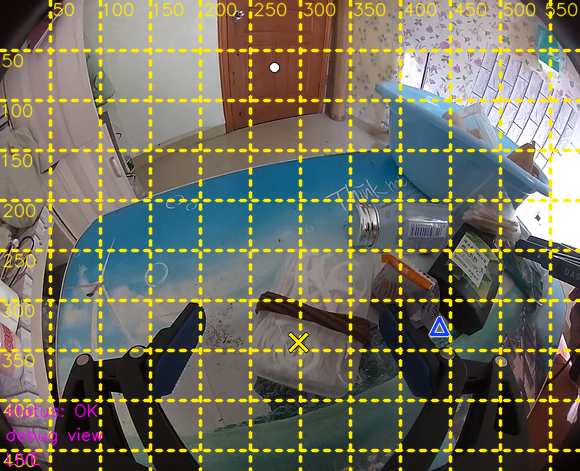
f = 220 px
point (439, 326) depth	120 millimeters
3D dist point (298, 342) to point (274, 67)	1693 millimeters
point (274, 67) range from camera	1203 millimeters
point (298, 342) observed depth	90 millimeters
